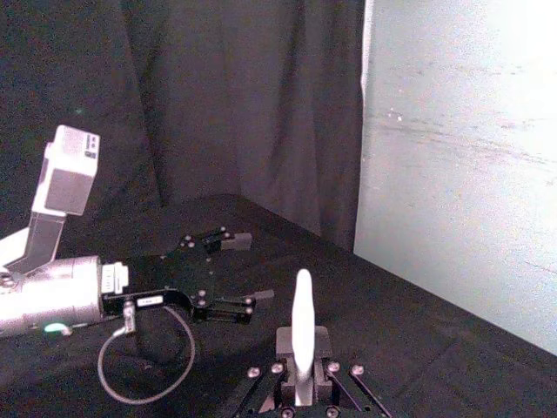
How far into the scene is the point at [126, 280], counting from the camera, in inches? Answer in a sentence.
Looking through the camera, the point at [126, 280] is about 12.0 in away.
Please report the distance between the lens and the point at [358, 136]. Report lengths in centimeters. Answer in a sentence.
Measured from the camera, the point at [358, 136] is 82.8 cm away.
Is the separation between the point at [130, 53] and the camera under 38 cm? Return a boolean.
false
